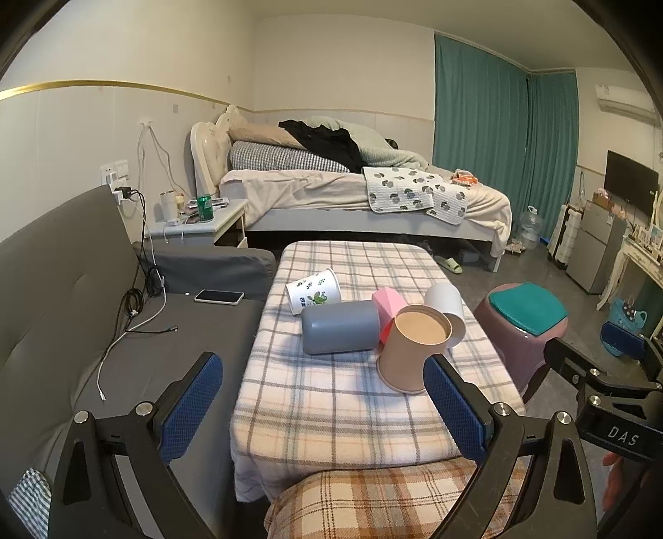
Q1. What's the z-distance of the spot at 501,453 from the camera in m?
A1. 0.04 meters

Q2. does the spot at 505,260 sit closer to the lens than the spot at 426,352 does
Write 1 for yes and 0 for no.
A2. 0

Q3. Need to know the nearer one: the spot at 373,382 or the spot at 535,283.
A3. the spot at 373,382

